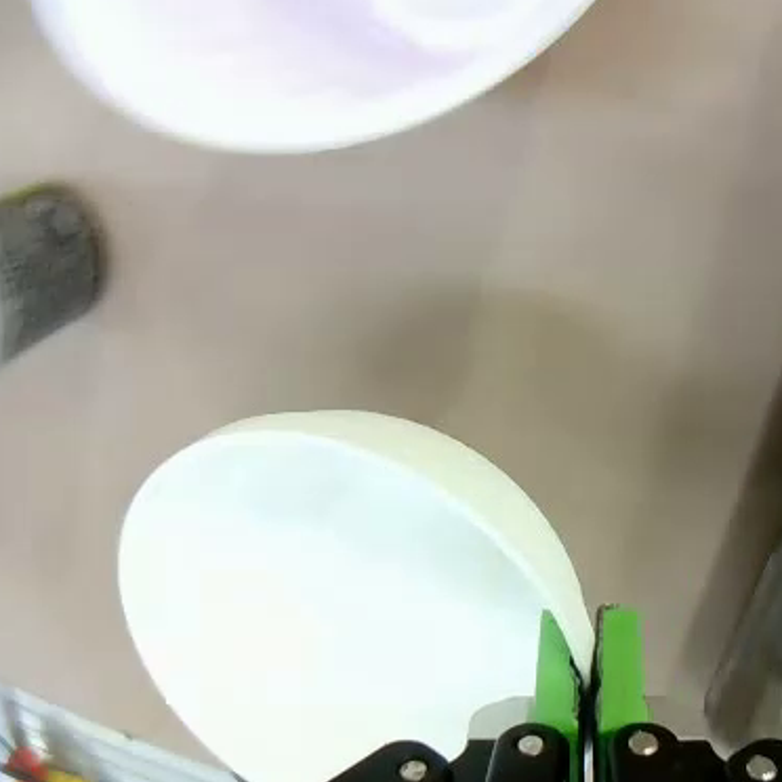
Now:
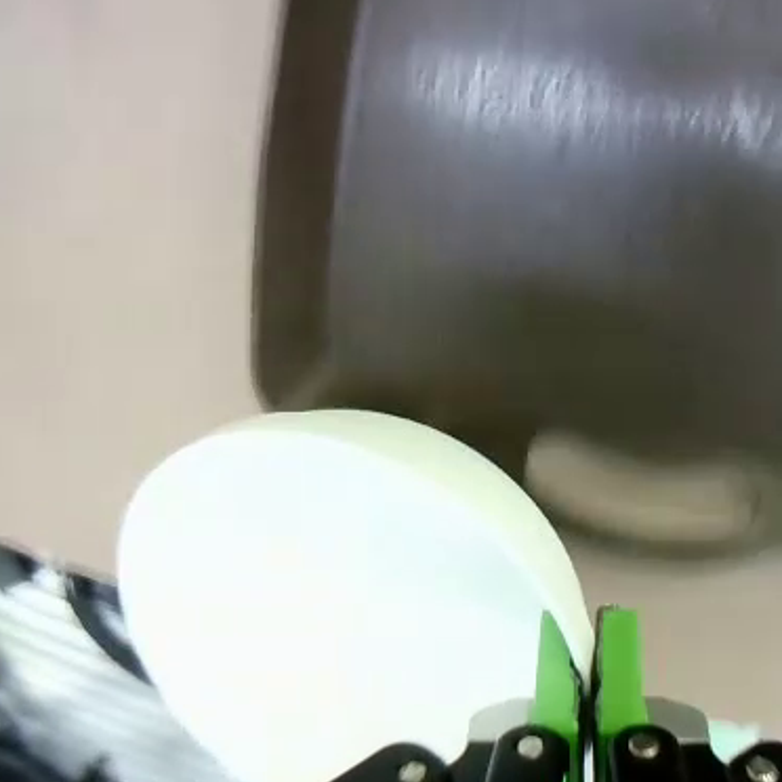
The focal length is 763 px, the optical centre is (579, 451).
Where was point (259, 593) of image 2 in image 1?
out of view
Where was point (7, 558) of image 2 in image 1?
hidden
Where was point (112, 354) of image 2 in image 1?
hidden
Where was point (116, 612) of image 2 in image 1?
hidden
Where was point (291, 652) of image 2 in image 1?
out of view
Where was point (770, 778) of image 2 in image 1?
on the gripper
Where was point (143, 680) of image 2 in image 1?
out of view
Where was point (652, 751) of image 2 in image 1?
on the gripper
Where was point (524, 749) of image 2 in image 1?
on the gripper
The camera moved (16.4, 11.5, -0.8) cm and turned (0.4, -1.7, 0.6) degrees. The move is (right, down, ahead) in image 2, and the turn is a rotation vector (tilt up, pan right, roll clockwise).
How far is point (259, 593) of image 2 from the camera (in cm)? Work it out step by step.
Same point in image 1: out of view, so can't triangulate
Depth: about 16.2 cm
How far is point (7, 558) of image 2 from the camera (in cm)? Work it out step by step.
Same point in image 1: hidden, so can't triangulate
Depth: about 52.7 cm
